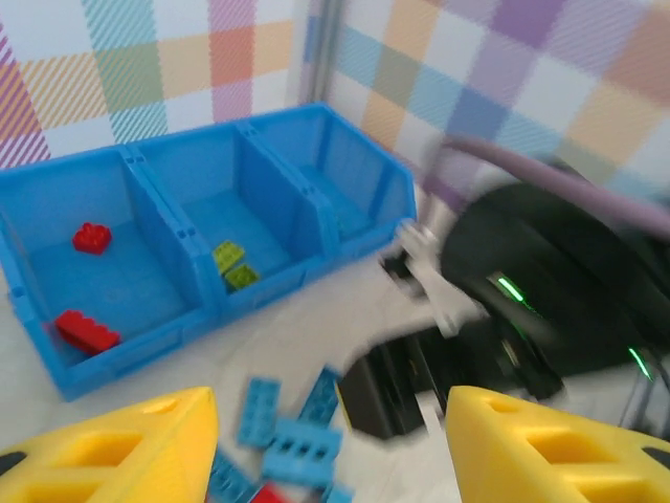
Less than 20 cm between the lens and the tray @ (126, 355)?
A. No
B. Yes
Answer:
A.
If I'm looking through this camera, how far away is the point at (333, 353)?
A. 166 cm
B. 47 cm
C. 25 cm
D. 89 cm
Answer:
B.
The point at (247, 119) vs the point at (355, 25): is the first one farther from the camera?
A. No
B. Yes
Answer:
A.
